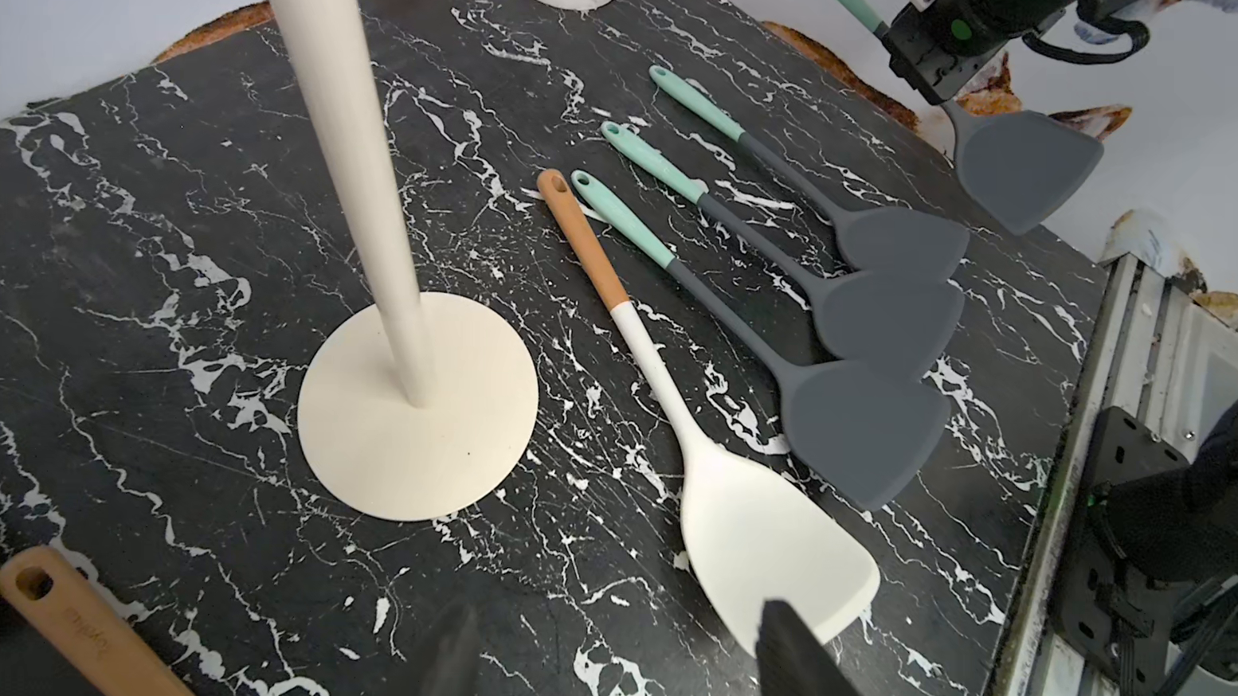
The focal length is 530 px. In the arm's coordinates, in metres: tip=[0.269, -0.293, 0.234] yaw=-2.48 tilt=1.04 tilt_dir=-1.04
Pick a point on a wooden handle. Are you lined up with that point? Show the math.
Wooden handle: at (41, 584)
Where the gripper would land, going straight down: (532, 663)
Error right in the image ≈ -0.232 m
Error up in the image ≈ 0.029 m
Image right, in the arm's axes = (cos(yaw), sin(yaw)) = (cos(-2.48), sin(-2.48)) = (-0.789, -0.614)
Image up, in the arm's axes = (-sin(yaw), cos(yaw)) = (0.614, -0.789)
Move = error right · image right + error up · image up = -0.232 · (-0.789, -0.614) + 0.029 · (0.614, -0.789) = (0.201, 0.120) m
New position = tip + move = (0.269, -0.293) + (0.201, 0.120) = (0.470, -0.173) m
Distance to move = √(0.201² + 0.120²) = 0.234 m
Lined up (within 0.02 m)? 0.234 ≥ 0.02, so no
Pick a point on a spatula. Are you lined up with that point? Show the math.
Spatula: at (763, 541)
Where the gripper would land, going straight down: (532, 663)
Error right in the image ≈ 0.126 m
Error up in the image ≈ 0.058 m
Image right, in the arm's axes = (cos(yaw), sin(yaw)) = (cos(-2.48), sin(-2.48)) = (-0.789, -0.614)
Image up, in the arm's axes = (-sin(yaw), cos(yaw)) = (0.614, -0.789)
Move = error right · image right + error up · image up = 0.126 · (-0.789, -0.614) + 0.058 · (0.614, -0.789) = (-0.064, -0.123) m
New position = tip + move = (0.269, -0.293) + (-0.064, -0.123) = (0.205, -0.416) m
Distance to move = √((-0.064)² + (-0.123)²) = 0.139 m
Lined up (within 0.02 m)? 0.139 ≥ 0.02, so no
